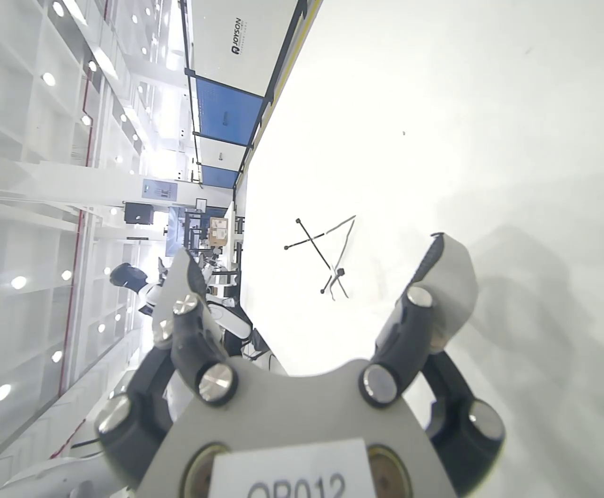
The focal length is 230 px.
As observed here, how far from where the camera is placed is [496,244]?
0.102m

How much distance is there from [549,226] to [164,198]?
19.559 ft

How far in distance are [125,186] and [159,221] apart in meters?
1.114

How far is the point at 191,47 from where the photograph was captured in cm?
227.0

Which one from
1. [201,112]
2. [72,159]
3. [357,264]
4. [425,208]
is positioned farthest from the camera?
[72,159]

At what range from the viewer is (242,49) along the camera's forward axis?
2.281 meters

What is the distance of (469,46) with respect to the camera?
12.0 centimetres

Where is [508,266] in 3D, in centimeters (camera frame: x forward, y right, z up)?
(9.7, 9.3, -1.2)

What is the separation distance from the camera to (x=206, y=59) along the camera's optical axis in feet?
7.793

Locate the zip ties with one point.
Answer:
[326, 255]

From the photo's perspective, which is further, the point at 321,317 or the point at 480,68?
the point at 321,317

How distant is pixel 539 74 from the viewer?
3.60 inches

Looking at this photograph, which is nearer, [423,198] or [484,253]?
[484,253]

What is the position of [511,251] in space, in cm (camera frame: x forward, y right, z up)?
(9.7, 9.4, -0.5)

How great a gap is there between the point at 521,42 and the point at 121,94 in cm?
793.2

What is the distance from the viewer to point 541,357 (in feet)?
0.282

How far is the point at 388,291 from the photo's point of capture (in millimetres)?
162

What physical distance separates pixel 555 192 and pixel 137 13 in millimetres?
8903
